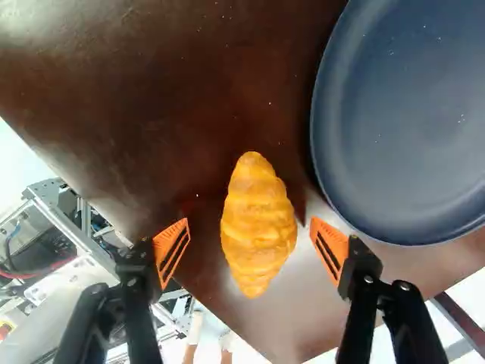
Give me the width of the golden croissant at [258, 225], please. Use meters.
0.064 m.
